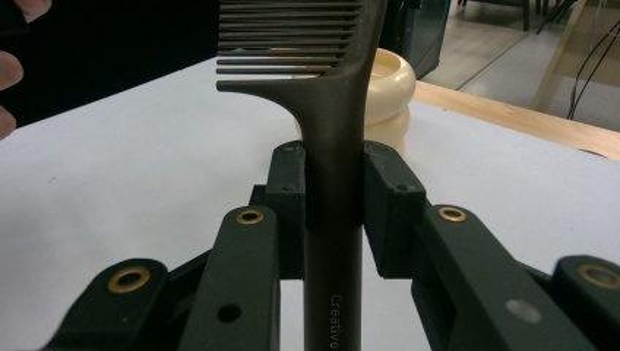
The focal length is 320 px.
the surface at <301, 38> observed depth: 0.08 meters
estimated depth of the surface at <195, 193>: 0.30 meters
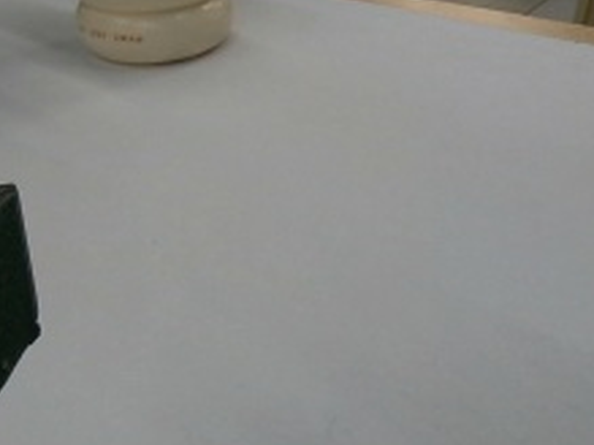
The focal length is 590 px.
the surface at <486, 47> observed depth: 0.39 meters
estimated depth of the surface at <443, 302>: 0.20 meters
